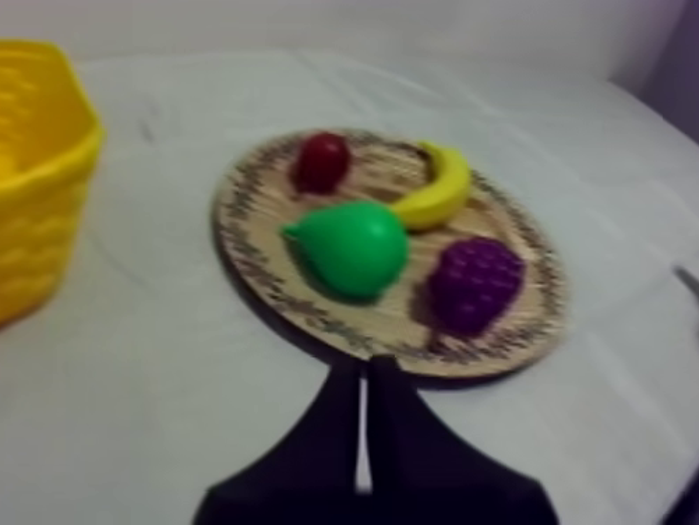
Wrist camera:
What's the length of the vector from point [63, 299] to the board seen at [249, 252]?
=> About 0.141 metres.
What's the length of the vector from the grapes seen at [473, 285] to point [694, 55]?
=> About 1.429 metres.
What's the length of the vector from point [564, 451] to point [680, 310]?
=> About 0.297 metres.
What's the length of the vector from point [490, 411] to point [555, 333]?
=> About 0.105 metres.
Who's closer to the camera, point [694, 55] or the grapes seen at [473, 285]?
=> The grapes seen at [473, 285].
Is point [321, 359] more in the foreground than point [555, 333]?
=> Yes.
